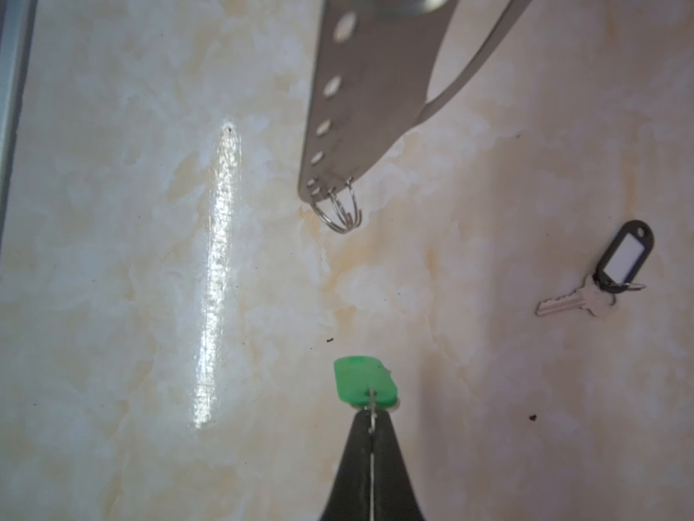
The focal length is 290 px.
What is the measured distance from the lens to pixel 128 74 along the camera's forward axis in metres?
0.173

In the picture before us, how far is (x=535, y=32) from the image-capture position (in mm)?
173

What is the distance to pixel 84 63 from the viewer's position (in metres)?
0.173

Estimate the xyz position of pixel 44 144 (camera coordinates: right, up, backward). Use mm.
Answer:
(-162, 58, -171)

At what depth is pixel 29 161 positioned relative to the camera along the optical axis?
0.561 feet

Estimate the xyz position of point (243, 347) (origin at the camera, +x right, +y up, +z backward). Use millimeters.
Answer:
(-56, -45, -166)

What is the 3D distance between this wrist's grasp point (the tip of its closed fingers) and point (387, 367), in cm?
7.3

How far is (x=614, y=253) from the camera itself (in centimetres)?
16.4

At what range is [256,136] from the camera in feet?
0.560

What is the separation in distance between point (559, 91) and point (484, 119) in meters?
0.052

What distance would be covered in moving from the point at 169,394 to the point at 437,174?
189mm

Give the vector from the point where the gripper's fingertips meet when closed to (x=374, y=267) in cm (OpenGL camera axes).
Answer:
(1.0, 4.7, -7.4)

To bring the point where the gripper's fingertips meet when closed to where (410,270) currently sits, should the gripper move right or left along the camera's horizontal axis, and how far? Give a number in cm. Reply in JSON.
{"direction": "right", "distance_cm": 3.1}

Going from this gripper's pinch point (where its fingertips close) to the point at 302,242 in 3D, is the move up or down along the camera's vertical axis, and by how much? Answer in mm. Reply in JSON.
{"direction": "up", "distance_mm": 60}

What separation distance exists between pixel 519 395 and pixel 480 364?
0.097 feet

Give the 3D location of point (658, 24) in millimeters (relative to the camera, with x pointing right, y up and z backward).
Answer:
(202, 143, -173)

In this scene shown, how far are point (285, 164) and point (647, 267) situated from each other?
0.751 feet

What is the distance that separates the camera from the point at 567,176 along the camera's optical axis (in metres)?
0.169

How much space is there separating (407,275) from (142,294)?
0.146m

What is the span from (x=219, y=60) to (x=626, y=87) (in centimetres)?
25.0

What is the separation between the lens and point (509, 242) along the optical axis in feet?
0.550

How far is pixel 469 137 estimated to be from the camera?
0.170 metres
